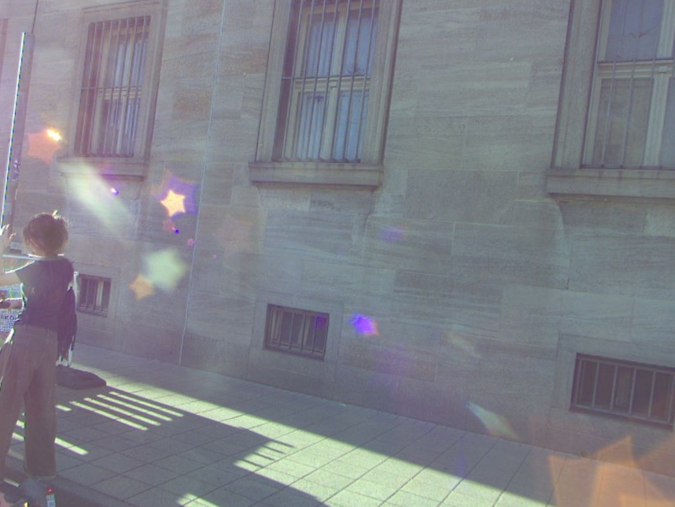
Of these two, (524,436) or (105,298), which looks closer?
(524,436)

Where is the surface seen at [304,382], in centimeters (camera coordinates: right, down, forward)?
(-40, 144, 744)

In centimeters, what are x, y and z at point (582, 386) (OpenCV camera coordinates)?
(229, 123, 650)

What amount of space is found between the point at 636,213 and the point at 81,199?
6995 millimetres

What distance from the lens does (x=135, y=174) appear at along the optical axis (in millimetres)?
8549

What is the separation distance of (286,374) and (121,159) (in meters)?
3.73

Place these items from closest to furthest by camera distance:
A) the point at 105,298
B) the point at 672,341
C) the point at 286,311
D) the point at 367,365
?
1. the point at 672,341
2. the point at 367,365
3. the point at 286,311
4. the point at 105,298

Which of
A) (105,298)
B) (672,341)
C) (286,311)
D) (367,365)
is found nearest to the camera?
(672,341)

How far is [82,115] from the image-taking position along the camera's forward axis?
362 inches

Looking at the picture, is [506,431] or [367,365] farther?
[367,365]

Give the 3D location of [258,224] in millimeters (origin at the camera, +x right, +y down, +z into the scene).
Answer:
(-993, -342, 7865)

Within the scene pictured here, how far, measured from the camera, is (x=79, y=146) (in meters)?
9.17

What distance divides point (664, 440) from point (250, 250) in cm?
460

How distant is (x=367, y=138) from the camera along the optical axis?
7.39m

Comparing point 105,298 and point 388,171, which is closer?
point 388,171

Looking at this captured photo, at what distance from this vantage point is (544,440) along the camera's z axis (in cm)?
643

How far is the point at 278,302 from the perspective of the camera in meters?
7.68

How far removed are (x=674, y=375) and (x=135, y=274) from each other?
6227mm

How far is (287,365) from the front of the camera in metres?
7.53

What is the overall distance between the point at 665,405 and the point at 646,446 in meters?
0.42

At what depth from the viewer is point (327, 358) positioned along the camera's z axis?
7.36 metres

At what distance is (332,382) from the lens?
730 centimetres

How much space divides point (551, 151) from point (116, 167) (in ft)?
18.1
